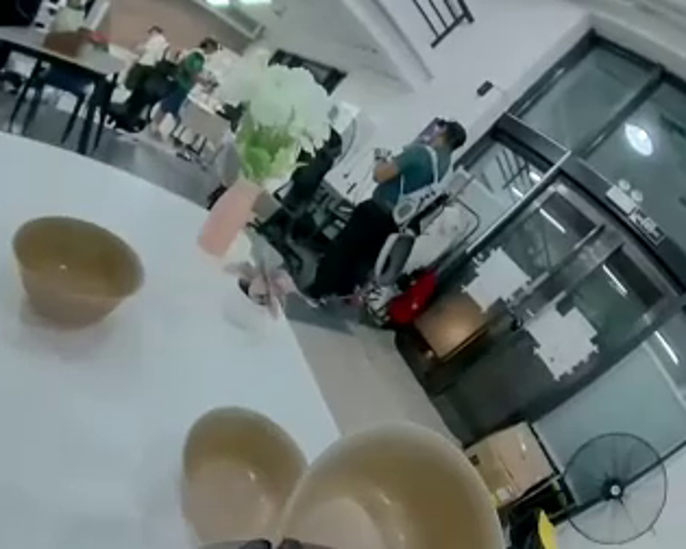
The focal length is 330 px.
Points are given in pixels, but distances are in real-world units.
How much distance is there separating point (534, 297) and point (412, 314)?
1.318 m

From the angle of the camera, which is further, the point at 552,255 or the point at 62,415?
the point at 552,255

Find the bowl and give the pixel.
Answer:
(401, 495)

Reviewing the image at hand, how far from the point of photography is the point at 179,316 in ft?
1.202

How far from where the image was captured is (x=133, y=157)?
312.6 cm

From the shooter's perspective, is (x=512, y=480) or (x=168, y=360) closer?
(x=168, y=360)

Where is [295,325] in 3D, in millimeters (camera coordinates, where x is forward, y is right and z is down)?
(2570, -370, 392)

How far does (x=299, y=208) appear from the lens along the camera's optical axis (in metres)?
3.030

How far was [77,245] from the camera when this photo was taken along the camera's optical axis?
280 mm

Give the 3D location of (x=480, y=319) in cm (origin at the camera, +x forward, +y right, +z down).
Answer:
(369.6, 154.4, 44.0)

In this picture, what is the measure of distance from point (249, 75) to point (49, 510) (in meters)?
0.493

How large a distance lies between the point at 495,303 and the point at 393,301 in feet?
3.714

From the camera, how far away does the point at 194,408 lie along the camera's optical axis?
10.94 inches

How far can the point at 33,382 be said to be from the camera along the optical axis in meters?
0.179

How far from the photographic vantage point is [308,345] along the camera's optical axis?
2483 mm

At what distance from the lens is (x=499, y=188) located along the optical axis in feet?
13.467

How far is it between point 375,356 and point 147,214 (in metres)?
3.078

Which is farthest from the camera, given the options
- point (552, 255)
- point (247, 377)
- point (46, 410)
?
point (552, 255)
